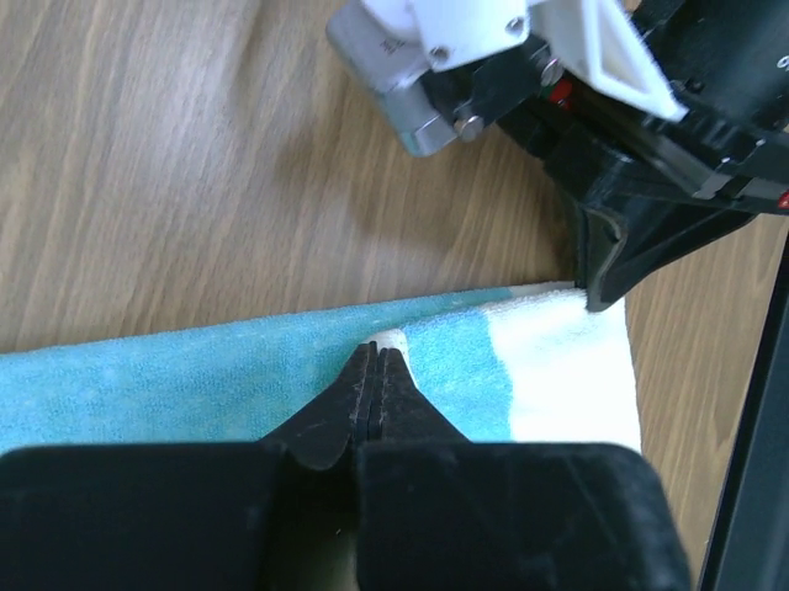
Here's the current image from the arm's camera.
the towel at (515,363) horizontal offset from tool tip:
5.6 centimetres to the right.
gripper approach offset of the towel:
2.8 centimetres.
